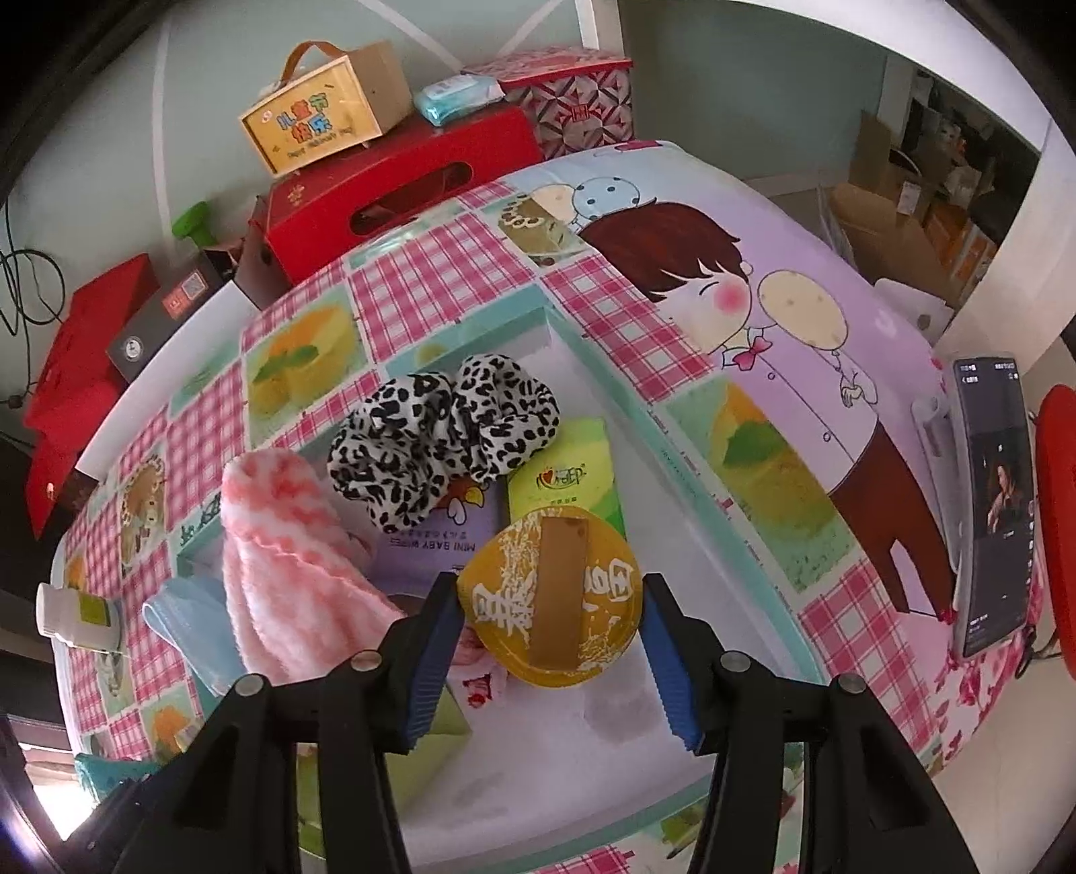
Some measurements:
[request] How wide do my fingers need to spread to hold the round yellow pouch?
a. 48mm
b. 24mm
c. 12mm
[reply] a
